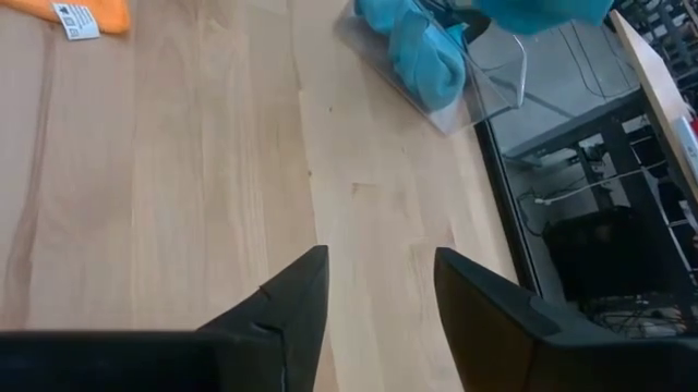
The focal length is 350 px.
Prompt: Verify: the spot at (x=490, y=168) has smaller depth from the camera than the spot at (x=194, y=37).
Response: No.

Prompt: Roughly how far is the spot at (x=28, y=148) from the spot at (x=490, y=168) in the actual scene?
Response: 19.4 inches.

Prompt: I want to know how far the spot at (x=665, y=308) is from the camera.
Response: 72.5 inches.

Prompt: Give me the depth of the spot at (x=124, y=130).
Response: 9.7 inches.

